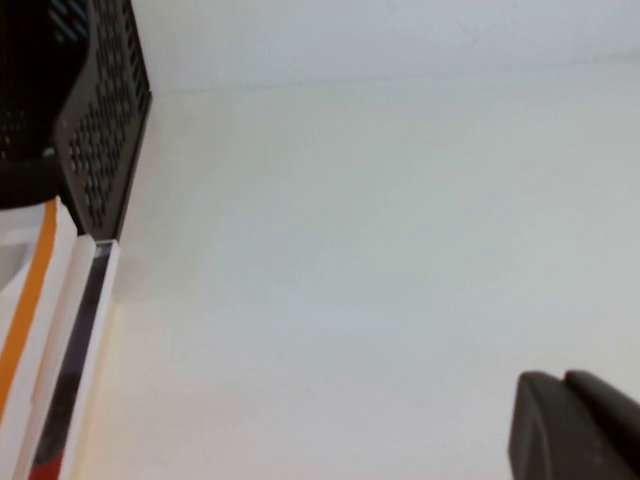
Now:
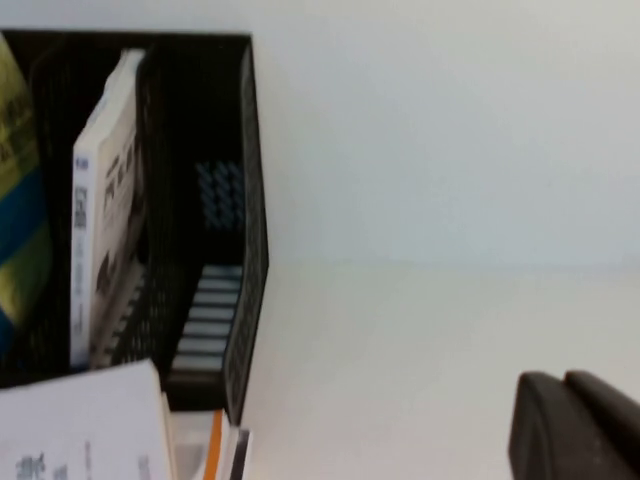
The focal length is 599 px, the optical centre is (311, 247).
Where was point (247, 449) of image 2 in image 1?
[108, 266]
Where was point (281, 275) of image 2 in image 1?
[168, 110]
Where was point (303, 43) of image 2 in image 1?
out of view
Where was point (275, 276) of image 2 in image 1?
[161, 112]
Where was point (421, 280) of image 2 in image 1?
[344, 100]
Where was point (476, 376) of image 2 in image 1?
[420, 180]
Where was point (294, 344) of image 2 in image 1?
[187, 173]
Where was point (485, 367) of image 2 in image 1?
[430, 171]
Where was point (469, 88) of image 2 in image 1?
out of view
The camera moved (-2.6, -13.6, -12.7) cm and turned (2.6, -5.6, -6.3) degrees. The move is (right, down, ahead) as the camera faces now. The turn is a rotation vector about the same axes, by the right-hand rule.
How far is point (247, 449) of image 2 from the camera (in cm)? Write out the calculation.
Same point in image 1: (108, 266)
Lens distortion: small
Without the rotation = (108, 266) rotated by (-2.6, 5.6, 6.3) degrees = (169, 274)
Parallax in y = 274 − 449 = -175 px
Pixels from centre = 274 − 247 = 27 px
Depth = (focal length × move down − pixels from centre × move ahead) ÷ parallax = (599 × (-13.6) − 27 × (-12.7)) ÷ (-175) = (-8146.4 − (-342.9)) ÷ (-175) = -7803.5 ÷ (-175) = 44.6 cm
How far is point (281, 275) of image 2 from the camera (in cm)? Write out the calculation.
Same point in image 1: (168, 110)
Lens distortion: small
Without the rotation = (168, 110) rotated by (-2.6, 5.6, 6.3) degrees = (244, 129)
Parallax in y = 129 − 275 = -146 px
Pixels from centre = 129 − 247 = -118 px
Depth = (focal length × move down − pixels from centre × move ahead) ÷ parallax = (599 × (-13.6) − (-118) × (-12.7)) ÷ (-146) = (-8146.4 − 1498.6) ÷ (-146) = -9645 ÷ (-146) = 66.1 cm
